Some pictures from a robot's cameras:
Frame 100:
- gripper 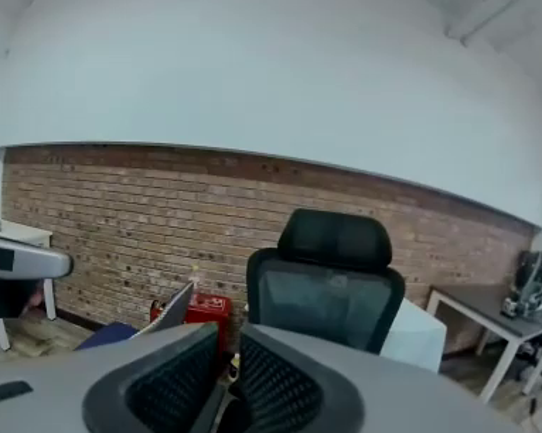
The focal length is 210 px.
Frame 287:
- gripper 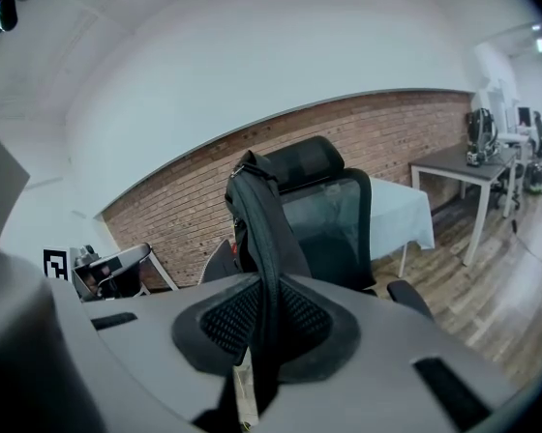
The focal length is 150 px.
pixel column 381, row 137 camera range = 37.6 inches.
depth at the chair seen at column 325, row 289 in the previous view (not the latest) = 26.5 inches.
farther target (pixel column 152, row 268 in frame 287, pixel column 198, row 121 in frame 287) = Pixel column 152, row 268 in frame 287.
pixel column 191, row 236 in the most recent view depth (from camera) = 53.5 inches.
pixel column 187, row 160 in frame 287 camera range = 42.4 inches.
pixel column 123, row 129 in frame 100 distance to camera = 39.0 inches.
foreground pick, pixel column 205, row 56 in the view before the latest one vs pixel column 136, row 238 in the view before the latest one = Pixel column 205, row 56 in the view before the latest one.
